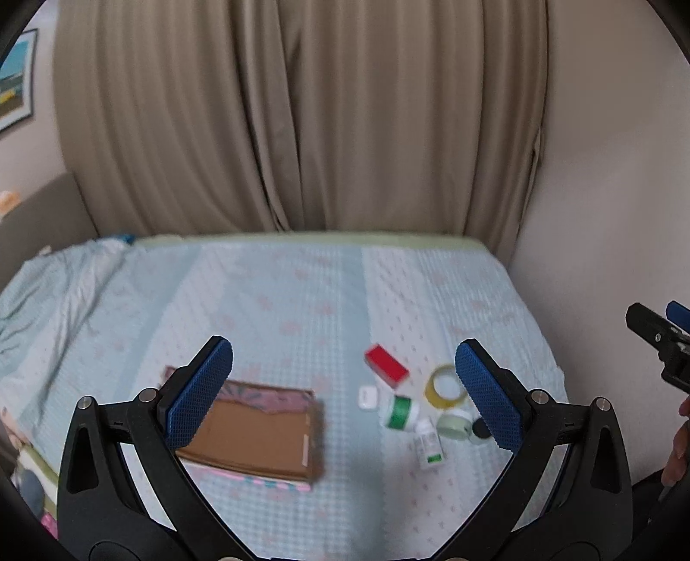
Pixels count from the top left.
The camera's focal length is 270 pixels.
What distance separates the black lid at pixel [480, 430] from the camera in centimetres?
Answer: 38.0 cm.
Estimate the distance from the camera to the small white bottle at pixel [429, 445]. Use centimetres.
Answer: 37.4 cm.
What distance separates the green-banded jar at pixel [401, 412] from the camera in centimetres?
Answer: 41.5 cm.
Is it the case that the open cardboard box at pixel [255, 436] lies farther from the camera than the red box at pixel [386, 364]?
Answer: No.
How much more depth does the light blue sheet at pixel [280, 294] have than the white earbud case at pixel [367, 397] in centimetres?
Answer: 22.9 cm.
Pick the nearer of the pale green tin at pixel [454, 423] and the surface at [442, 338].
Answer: The pale green tin at pixel [454, 423].
